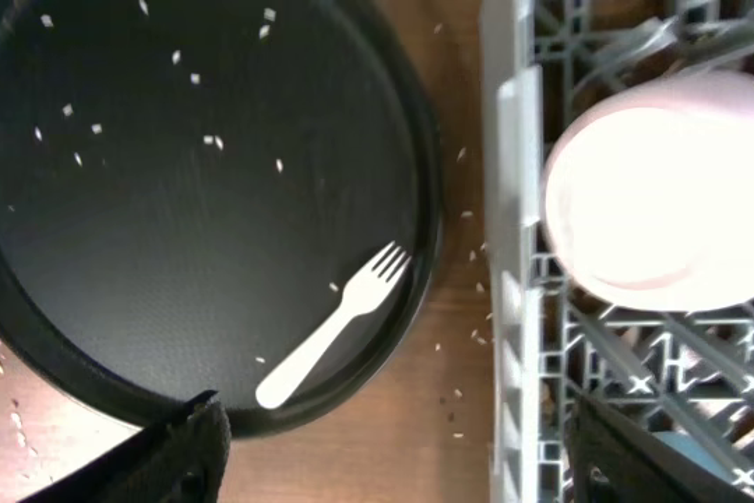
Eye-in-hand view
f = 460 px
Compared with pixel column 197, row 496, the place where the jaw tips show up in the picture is higher.
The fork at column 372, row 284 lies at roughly 31.1 cm from the camera.
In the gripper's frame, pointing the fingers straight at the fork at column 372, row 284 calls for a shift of 1.4 cm left and 7.9 cm down.
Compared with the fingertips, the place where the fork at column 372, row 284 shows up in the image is higher.
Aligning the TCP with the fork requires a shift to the left.
